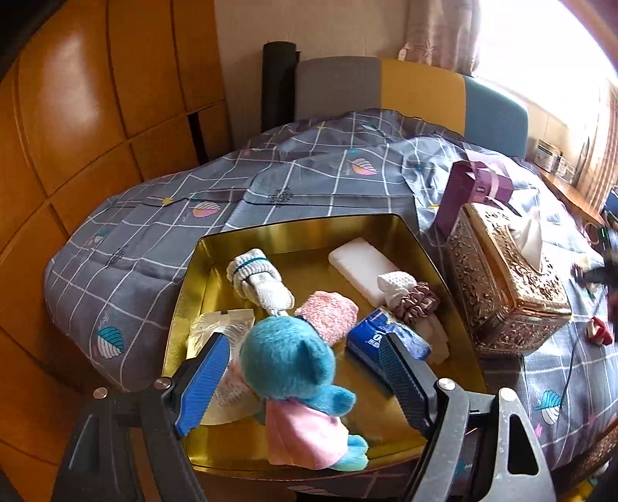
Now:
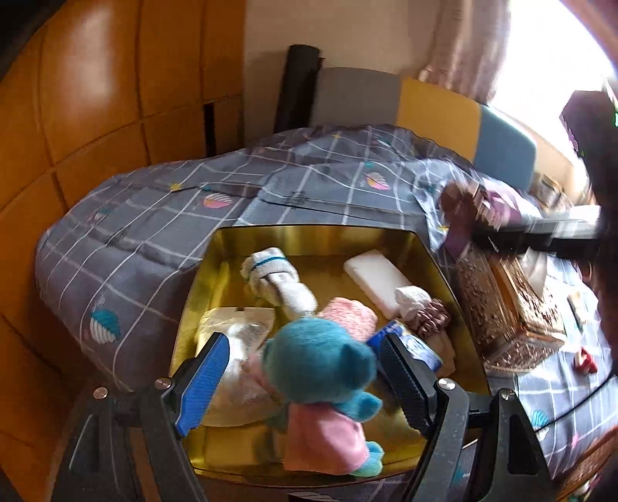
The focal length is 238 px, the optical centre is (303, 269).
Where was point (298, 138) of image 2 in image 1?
[284, 135]
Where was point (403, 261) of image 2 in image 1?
[389, 246]
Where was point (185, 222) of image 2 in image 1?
[177, 234]
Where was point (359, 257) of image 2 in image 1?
[344, 247]
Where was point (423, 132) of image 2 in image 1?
[410, 111]
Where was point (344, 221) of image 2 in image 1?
[329, 212]
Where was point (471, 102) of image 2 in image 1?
[454, 75]
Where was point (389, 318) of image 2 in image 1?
[375, 307]
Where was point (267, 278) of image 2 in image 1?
[247, 280]
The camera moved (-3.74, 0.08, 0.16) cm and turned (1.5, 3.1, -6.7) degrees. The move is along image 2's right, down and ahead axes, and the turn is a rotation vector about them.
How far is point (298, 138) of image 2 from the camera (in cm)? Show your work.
Match in image 1: (284, 135)
Lens distortion: too large to triangulate
Depth by eye ≈ 78.7 cm
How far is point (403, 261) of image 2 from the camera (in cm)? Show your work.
Match in image 1: (389, 246)
Lens distortion: too large to triangulate
Depth by eye ≈ 33.0 cm
